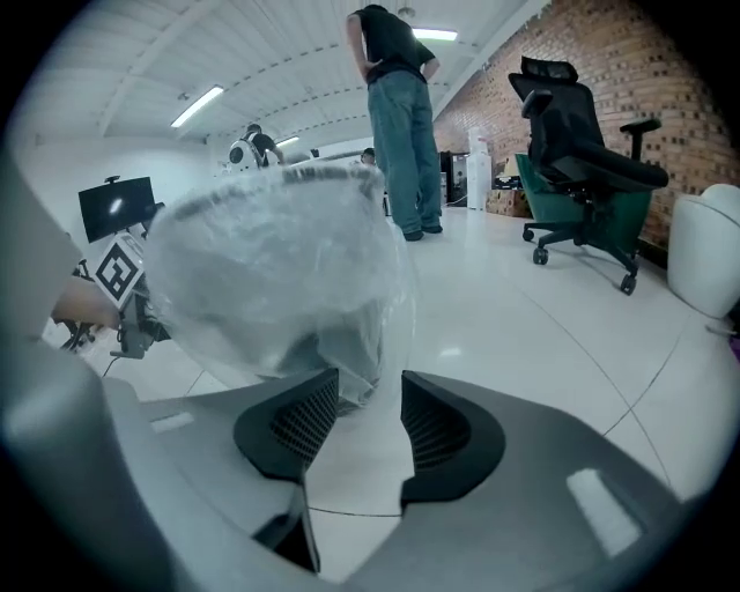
> Depth-wise, which is further back, pixel (377, 433) or pixel (526, 243)?
Pixel (526, 243)
> I need to know which of pixel (508, 335) and pixel (488, 190) is farther from the camera.
Pixel (488, 190)
> Compute the depth of pixel (494, 363) in camera coordinates. Use inches. No need to be exact.
Around 9 inches
> Which is nearer to the camera, would you say: pixel (365, 155) or pixel (480, 359)?
Pixel (480, 359)
> how far is pixel (508, 335) from pixel (494, 363) in real life
Use inches. No need to be exact.
Around 3 inches
